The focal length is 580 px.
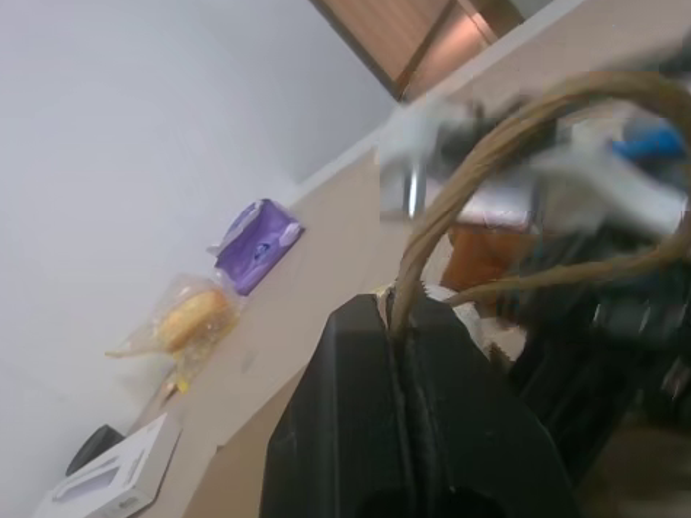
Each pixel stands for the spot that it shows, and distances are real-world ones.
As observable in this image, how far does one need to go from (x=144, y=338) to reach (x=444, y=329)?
65.1 cm

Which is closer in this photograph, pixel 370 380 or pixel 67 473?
pixel 370 380

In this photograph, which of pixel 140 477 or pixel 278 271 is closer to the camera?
pixel 140 477

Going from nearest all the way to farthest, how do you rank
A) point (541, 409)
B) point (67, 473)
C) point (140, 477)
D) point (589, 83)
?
1. point (589, 83)
2. point (541, 409)
3. point (140, 477)
4. point (67, 473)

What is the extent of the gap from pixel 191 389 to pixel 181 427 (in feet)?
0.230

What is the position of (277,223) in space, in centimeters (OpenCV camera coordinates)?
(-9.0, -4.6, 75.5)

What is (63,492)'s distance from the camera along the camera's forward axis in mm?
551

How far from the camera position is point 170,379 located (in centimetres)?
68.1

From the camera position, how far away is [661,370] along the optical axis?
0.472 feet

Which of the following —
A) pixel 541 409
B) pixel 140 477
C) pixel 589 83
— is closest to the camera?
pixel 589 83

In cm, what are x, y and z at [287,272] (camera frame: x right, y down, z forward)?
(-6.8, 1.7, 67.6)

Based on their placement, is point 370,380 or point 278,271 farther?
point 278,271

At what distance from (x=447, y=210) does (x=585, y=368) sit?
0.095 m

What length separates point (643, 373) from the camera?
144mm

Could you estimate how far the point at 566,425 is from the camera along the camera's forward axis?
15.0 centimetres

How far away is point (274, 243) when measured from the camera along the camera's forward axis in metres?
0.741

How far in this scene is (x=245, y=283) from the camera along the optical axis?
0.727 meters

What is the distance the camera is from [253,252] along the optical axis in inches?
29.36

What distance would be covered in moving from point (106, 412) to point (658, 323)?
685mm

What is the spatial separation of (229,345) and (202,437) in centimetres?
14.9

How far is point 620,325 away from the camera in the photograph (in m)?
0.139

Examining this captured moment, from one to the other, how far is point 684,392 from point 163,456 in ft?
1.537

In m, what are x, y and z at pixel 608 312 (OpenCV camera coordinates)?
(0.064, 0.013, 0.140)
